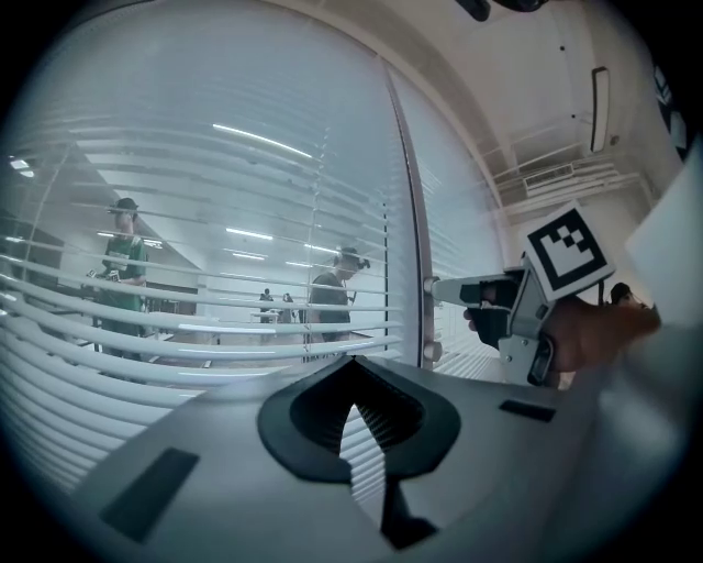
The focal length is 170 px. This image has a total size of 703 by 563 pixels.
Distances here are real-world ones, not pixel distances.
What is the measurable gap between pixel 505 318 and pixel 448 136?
95.7 centimetres

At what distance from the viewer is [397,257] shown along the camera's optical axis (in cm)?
23.0

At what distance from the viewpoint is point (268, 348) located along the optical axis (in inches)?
5.26

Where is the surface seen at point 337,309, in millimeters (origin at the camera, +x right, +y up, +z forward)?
(-16, -32, 172)

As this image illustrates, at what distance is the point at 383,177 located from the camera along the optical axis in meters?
0.237

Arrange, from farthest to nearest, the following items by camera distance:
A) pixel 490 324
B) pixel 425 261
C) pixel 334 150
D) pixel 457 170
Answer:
pixel 457 170 > pixel 425 261 > pixel 334 150 > pixel 490 324

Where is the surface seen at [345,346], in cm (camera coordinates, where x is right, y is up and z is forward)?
(-0.8, -7.3, 17.1)

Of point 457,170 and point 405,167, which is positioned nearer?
point 405,167

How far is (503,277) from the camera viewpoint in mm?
123

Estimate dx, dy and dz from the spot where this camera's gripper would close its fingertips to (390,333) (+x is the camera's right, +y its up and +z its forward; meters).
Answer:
(0.042, -0.019, 0.100)

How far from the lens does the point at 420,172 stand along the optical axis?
314mm

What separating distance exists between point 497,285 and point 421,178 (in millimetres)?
289

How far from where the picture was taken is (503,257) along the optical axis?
0.849m

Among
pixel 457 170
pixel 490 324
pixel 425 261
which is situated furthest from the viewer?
pixel 457 170

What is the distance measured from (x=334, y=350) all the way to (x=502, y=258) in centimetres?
117.1

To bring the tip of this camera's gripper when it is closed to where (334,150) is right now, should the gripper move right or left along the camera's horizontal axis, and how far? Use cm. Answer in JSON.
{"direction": "left", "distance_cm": 3.3}

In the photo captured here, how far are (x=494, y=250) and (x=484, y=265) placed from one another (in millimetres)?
302

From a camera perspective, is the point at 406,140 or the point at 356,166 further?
the point at 406,140

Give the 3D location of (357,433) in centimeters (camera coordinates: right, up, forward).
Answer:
(0.6, -18.5, 15.6)

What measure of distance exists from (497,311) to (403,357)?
13.2 cm

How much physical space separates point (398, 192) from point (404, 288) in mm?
157

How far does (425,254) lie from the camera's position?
24.7cm

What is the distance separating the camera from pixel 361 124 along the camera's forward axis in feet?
0.749

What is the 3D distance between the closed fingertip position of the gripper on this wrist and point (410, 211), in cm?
23.7

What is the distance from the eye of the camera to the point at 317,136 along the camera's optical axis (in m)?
0.178

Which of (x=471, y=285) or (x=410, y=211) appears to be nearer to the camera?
(x=471, y=285)
